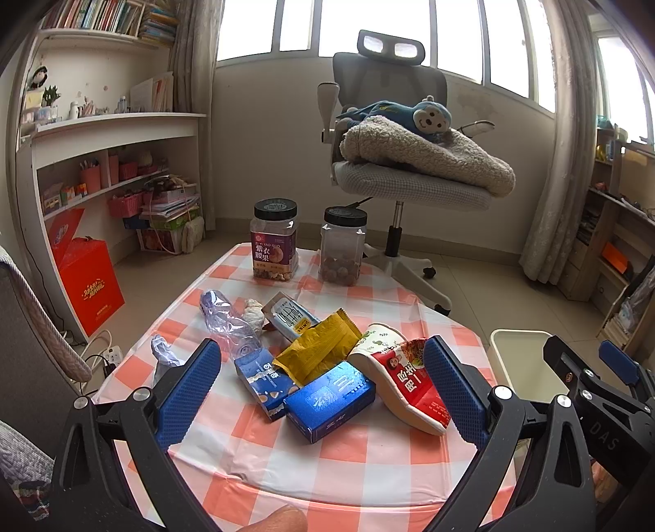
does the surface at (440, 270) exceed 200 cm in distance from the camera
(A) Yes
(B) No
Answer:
B
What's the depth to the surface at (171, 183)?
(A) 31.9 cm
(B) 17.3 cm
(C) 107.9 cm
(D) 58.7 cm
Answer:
C
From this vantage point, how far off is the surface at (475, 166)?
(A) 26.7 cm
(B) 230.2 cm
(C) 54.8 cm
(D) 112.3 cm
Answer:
C
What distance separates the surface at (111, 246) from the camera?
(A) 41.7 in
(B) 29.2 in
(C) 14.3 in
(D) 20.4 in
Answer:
A
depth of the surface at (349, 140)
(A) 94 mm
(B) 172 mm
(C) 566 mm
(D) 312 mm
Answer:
C
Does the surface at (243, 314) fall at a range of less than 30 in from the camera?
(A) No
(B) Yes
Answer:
B
